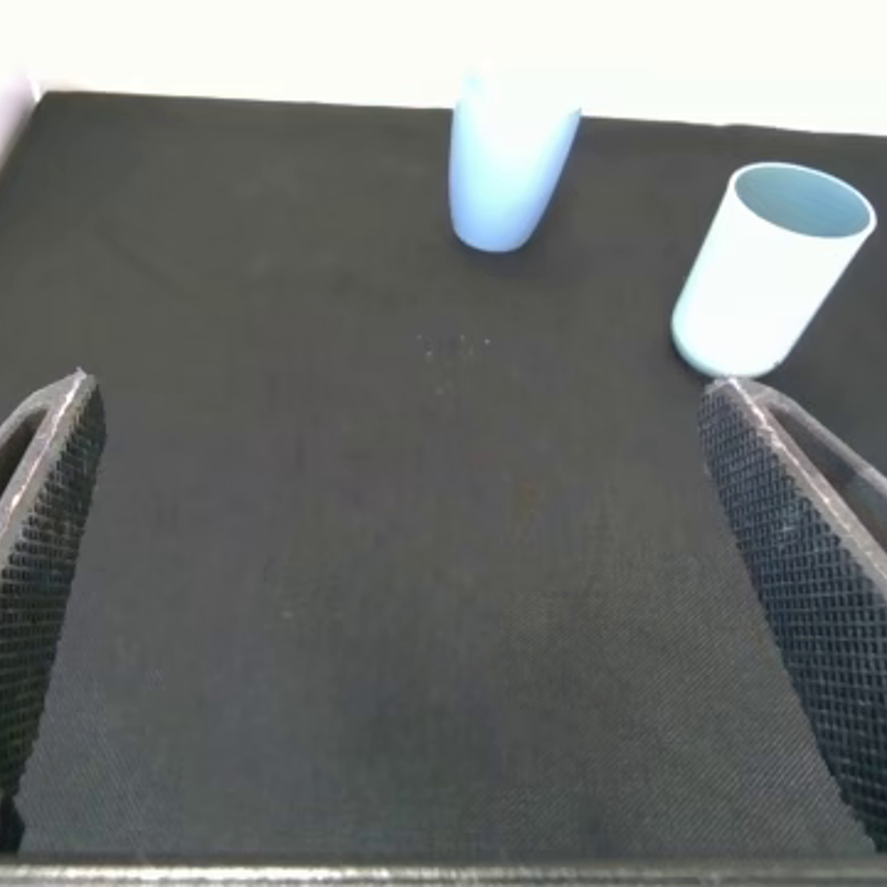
[request] width of the light blue cup seen at (x=511, y=171)? Answer in m. Return JSON.
[reply] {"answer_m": 0.067}
[request] How far does the camera sit from the light blue cup seen at (x=511, y=171)? Answer in m. Return JSON.
[reply] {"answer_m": 0.476}
[request] Along whichever side is longest, how long is the light blue cup seen at (x=511, y=171)? Answer in m. Return JSON.
[reply] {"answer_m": 0.107}
[request] What's the camera depth reading for the teal-green cup seen at (x=767, y=267)? Answer in m. Return JSON.
[reply] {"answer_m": 0.389}
